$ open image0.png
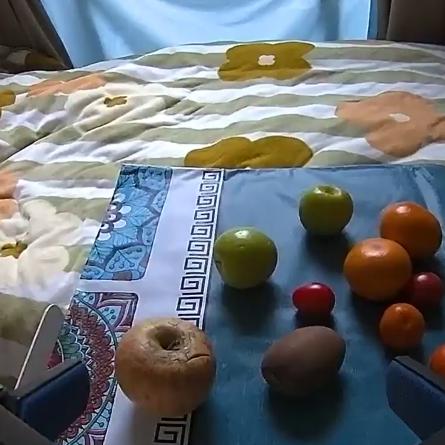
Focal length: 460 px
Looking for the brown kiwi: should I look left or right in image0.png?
right
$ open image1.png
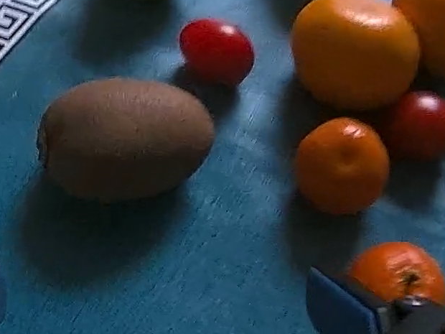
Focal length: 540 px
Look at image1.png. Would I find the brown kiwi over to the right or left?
left
